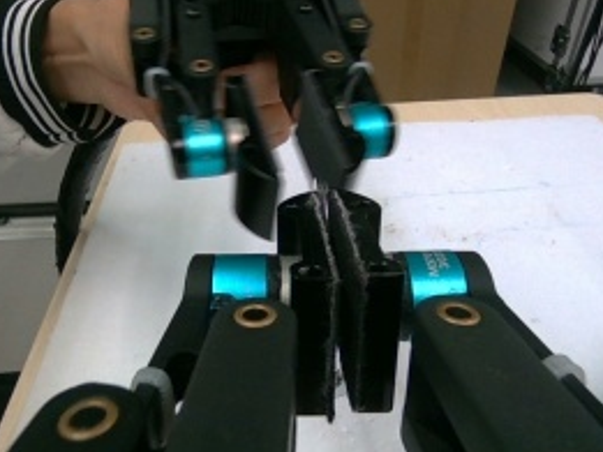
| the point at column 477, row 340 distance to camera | 0.07 m |
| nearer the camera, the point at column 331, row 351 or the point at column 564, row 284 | the point at column 331, row 351 |
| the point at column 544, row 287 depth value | 0.35 m |
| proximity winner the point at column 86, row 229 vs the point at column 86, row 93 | the point at column 86, row 93 |
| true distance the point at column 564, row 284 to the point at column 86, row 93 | 0.32 m |
